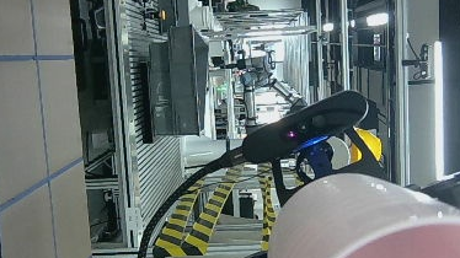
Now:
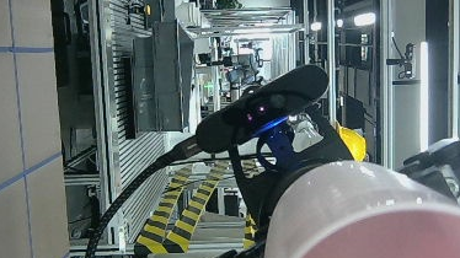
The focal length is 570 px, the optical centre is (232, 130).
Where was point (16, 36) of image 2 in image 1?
[39, 44]
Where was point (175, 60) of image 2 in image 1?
[191, 65]
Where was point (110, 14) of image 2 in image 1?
[126, 20]
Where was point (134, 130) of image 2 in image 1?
[151, 135]
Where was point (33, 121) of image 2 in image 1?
[56, 127]
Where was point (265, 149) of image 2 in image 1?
moved
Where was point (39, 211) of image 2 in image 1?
[63, 216]
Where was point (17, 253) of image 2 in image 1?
[43, 257]
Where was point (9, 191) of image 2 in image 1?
[34, 196]
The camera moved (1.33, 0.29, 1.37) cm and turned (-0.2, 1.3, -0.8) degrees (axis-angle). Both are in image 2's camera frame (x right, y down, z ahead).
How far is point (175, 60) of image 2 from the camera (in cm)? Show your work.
In image 1: (191, 65)
Lens distortion: small
Corrected for the turn = (191, 65) rotated by (0.2, -1.3, 0.8) degrees = (179, 62)
Shift in x = 179 - 175 = 4 px, too small to triangulate
Estimated depth ≈ 203.8 cm
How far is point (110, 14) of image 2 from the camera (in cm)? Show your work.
In image 1: (126, 20)
Lens distortion: small
Corrected for the turn = (126, 20) rotated by (0.2, -1.3, 0.8) degrees = (114, 16)
Shift in x = 114 - 110 = 4 px, too small to triangulate
Estimated depth ≈ 190.7 cm
